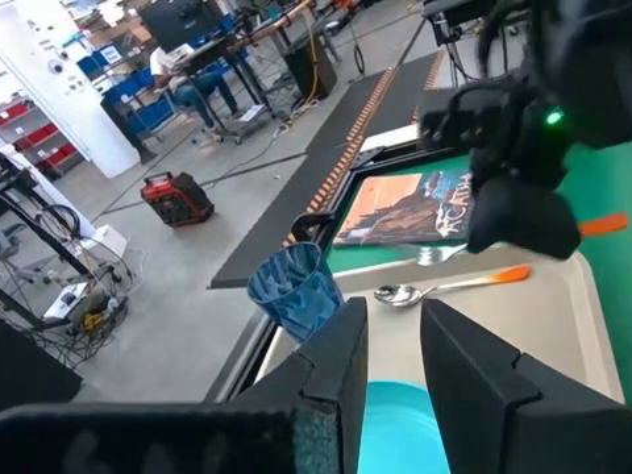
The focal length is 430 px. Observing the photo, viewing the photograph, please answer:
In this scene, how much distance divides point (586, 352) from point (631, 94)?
0.27 meters

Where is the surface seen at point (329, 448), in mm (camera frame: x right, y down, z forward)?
(1, 20, 40)

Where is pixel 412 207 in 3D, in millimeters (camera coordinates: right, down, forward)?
(178, -54, 772)

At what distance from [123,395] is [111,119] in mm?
4308

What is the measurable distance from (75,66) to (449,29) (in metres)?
5.12

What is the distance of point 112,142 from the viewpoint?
571.9 centimetres

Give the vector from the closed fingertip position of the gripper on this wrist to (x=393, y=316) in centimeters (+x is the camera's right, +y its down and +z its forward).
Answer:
(8.0, 8.3, 43.7)

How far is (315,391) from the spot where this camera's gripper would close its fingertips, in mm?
52

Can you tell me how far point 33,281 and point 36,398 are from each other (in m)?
1.78

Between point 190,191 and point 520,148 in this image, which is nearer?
point 520,148

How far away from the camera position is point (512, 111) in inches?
11.43

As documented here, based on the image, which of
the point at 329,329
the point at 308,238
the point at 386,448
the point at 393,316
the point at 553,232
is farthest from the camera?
the point at 308,238

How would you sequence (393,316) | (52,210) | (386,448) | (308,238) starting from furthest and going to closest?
1. (52,210)
2. (308,238)
3. (393,316)
4. (386,448)

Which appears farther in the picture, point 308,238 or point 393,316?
point 308,238

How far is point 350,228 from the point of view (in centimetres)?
81.4

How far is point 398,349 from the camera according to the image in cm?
49.1

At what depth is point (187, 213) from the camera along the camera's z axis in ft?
13.24

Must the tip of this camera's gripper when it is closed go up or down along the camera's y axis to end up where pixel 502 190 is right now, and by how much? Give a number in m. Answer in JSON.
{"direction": "up", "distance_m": 0.054}

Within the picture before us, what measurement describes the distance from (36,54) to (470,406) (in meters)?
6.30

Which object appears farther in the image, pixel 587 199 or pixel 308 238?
pixel 308 238

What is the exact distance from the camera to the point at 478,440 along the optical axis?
6.6 cm

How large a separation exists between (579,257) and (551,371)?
0.46m

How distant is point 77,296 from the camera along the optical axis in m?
3.34

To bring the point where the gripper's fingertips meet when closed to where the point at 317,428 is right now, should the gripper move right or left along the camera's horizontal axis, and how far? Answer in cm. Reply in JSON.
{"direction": "left", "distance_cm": 2.0}

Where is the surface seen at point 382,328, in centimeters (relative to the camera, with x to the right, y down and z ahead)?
(8.5, 11.6, 53.4)

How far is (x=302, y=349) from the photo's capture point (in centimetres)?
7.4

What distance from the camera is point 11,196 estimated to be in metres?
3.25
